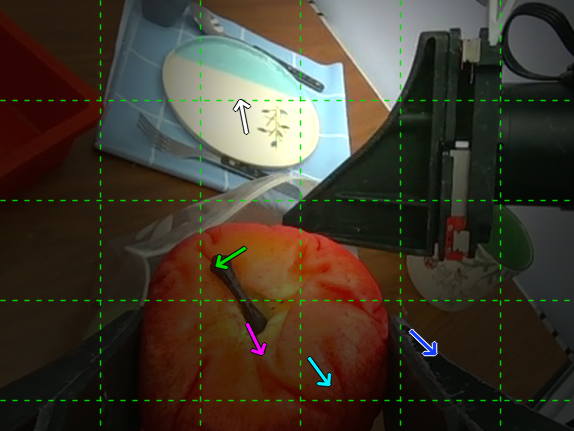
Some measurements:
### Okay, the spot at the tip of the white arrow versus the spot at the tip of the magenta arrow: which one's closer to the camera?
The spot at the tip of the magenta arrow

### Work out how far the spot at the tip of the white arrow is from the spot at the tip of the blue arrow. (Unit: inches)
24.2 inches

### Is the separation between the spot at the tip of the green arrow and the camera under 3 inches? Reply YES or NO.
NO

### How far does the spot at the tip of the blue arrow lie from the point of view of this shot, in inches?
4.3 inches

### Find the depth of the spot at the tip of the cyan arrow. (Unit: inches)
4.3 inches

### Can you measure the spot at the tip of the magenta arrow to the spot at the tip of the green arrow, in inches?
0.9 inches

